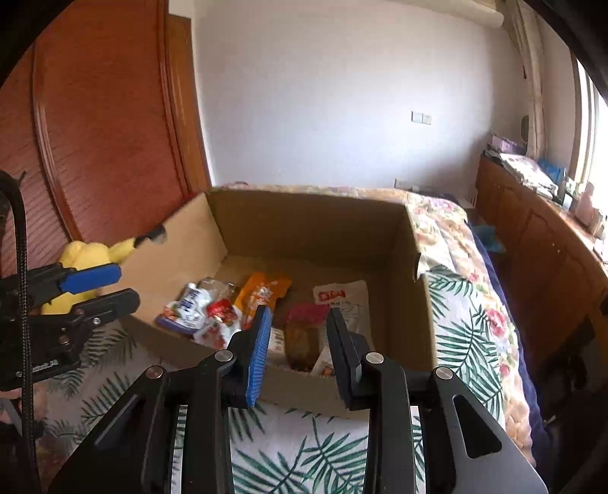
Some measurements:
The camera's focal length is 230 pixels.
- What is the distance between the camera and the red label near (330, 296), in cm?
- roughly 32.0 cm
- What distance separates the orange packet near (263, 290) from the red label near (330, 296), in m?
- roughly 0.093 m
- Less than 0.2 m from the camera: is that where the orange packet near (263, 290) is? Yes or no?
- no
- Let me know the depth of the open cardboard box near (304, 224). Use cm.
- roughly 33.8 cm
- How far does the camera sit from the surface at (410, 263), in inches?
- roughly 8.7 in
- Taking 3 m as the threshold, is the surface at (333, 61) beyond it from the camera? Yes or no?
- no
